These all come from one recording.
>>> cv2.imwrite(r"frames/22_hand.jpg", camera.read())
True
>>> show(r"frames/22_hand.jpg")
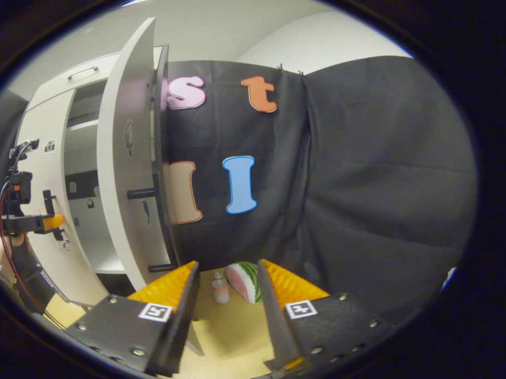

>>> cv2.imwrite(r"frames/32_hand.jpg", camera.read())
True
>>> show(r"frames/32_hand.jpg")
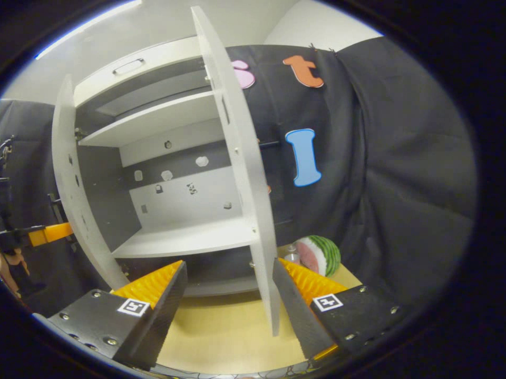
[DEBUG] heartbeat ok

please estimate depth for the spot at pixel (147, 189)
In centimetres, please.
55.4 centimeters
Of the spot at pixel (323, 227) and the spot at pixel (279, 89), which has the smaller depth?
the spot at pixel (279, 89)
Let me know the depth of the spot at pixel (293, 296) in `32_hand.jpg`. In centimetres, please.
8.7 centimeters
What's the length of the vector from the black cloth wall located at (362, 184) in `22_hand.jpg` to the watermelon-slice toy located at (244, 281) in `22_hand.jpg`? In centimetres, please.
59.3 centimeters
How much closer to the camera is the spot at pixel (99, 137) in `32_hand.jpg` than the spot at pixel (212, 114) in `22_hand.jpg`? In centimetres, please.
30.8 centimeters
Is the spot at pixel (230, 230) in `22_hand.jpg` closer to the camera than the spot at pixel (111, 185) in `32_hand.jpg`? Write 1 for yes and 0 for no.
0
